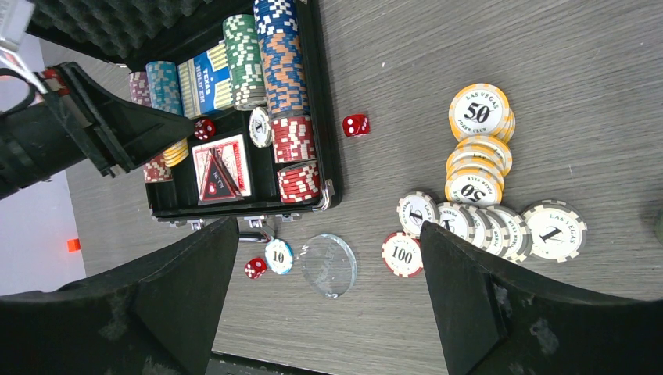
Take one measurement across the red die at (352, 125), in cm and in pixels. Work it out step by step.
True size ≈ 2.2 cm
Opposite edges: (343, 127), (369, 124)
Apparent size = √((369 - 343)² + (127 - 124)²) = 26 px
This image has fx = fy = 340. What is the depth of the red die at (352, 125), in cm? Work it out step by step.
Depth = focal length · true size / apparent size = 340 · 2.2 / 26 = 28.8 cm
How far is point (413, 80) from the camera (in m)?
0.274
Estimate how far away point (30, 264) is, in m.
0.676
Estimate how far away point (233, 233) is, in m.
0.146
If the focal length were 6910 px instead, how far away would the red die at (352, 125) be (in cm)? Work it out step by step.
Depth = focal length · true size / apparent size = 6910 · 2.2 / 26 = 584.7 cm
